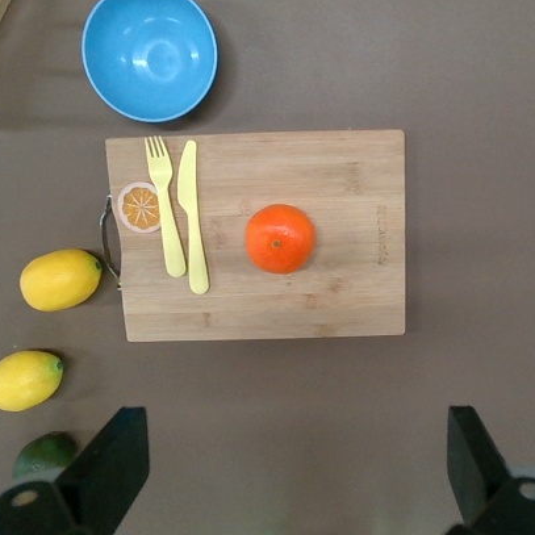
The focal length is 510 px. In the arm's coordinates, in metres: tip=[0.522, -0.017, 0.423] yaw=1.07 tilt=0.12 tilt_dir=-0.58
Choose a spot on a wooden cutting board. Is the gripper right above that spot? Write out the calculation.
Wooden cutting board: pixel (341, 176)
Spot straight below the gripper: (326, 203)
Gap right in the image ≈ 0.017 m
Gap up in the image ≈ 0.029 m
Image right, in the arm's axes = (cos(yaw), sin(yaw)) = (cos(1.07), sin(1.07)) = (0.480, 0.877)
Image up, in the arm's axes = (-sin(yaw), cos(yaw)) = (-0.877, 0.480)
Move = gap right × image right + gap up × image up = 0.017 × (0.480, 0.877) + 0.029 × (-0.877, 0.480) = (-0.017, 0.029) m
Goal = tip + move = (0.522, -0.017) + (-0.017, 0.029) = (0.505, 0.012) m
Distance to move = √((-0.017)² + 0.029²) = 0.034 m
Lined up (within 0.02 m)? 0.034 ≥ 0.02, so no
